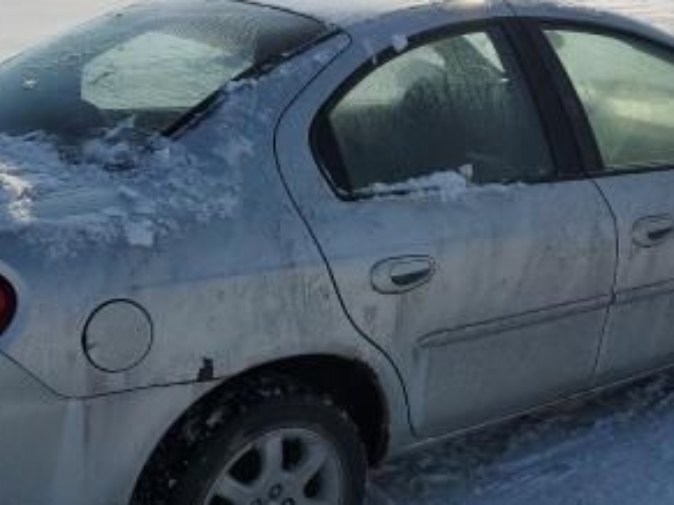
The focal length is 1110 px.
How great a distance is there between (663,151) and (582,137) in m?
0.40

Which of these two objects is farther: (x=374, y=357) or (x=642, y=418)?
(x=642, y=418)

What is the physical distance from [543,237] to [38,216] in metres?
1.46

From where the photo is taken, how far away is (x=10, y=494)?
2.50 m

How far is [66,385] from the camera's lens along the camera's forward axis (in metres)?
2.46

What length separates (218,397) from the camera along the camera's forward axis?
2.73 meters

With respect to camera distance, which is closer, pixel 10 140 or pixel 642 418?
pixel 10 140

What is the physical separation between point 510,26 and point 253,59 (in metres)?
0.86

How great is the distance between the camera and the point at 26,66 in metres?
3.60

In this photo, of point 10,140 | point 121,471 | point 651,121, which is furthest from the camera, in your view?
point 651,121

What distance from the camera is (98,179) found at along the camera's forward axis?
8.97 ft

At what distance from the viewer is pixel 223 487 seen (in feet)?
9.06

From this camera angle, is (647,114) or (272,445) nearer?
(272,445)

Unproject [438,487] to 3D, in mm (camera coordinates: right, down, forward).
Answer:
(327, 755, 3570)

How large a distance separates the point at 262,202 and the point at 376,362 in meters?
0.54

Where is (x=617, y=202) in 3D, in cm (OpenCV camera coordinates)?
(86, -15, 344)

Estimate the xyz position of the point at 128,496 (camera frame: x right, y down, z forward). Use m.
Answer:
(-0.50, 0.58, 2.65)

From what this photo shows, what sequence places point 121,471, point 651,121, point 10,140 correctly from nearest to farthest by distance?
point 121,471
point 10,140
point 651,121

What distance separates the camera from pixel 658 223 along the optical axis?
11.6 feet

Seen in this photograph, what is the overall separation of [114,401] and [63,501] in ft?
0.88

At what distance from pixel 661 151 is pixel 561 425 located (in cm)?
103

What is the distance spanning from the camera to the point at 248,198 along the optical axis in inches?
108

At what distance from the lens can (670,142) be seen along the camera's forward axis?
372 cm
